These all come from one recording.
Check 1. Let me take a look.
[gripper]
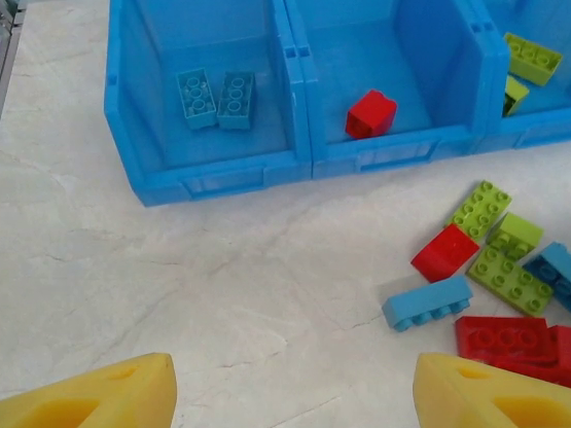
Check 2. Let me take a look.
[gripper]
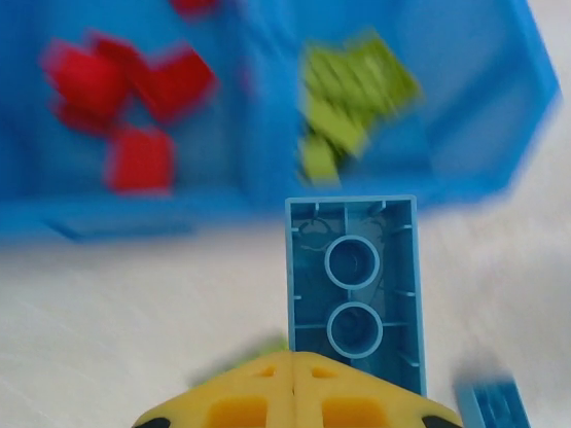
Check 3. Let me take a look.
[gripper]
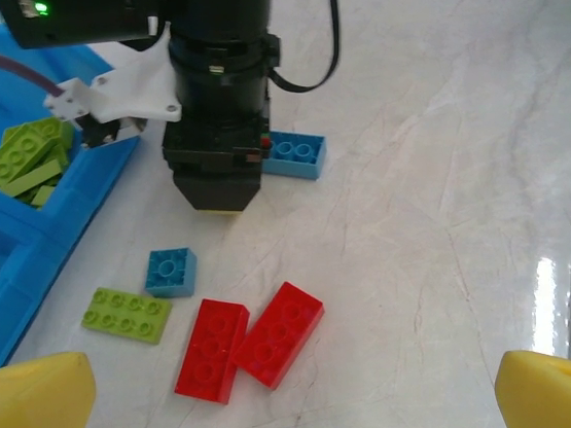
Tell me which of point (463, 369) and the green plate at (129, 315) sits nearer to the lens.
point (463, 369)
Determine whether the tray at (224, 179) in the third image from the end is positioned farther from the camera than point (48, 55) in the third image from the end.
no
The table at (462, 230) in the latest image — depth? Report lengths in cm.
about 30.2 cm
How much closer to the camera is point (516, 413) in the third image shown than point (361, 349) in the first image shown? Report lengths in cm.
23.8 cm
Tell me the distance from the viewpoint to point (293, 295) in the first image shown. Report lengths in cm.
about 34.5 cm
